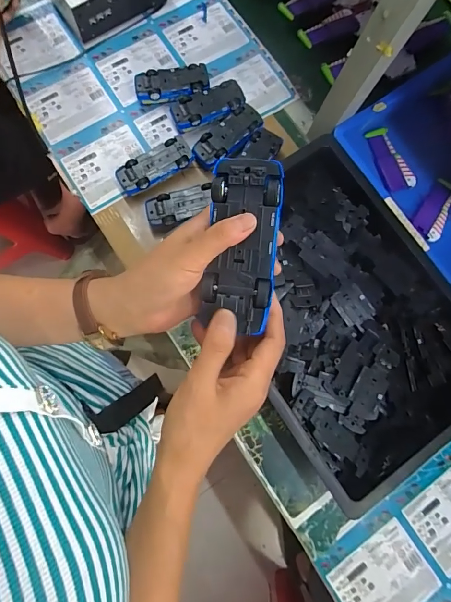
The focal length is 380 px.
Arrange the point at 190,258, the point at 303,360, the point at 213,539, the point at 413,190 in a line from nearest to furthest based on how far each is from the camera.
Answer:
the point at 190,258 → the point at 303,360 → the point at 413,190 → the point at 213,539

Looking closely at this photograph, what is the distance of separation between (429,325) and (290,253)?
234 millimetres

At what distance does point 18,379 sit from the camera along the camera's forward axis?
21.9 cm

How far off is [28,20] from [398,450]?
3.146ft

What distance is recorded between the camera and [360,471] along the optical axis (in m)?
0.540

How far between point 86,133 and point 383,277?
557mm

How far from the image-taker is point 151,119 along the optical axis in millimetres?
647

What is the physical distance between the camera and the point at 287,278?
54.7 cm

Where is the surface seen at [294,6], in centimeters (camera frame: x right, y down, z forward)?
(13.6, -57.8, 69.0)

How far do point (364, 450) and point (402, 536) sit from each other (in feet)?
0.569

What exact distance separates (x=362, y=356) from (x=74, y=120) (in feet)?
2.034

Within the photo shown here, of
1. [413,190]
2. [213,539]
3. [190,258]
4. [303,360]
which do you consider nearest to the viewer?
[190,258]

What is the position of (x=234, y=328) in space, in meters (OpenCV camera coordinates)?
(0.006, 0.018, 0.274)

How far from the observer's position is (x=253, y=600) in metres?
1.224

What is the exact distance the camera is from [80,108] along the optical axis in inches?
25.09

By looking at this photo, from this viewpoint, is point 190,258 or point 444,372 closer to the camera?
point 190,258

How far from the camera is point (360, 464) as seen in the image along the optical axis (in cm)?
54.4

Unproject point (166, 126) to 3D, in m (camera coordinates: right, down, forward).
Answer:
(-0.107, -0.316, 0.647)

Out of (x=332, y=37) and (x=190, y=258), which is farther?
(x=332, y=37)

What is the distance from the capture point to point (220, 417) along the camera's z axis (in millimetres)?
265

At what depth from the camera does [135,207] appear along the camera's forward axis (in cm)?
62.5

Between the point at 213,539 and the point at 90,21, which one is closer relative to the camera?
the point at 90,21

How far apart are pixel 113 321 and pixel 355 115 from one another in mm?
539
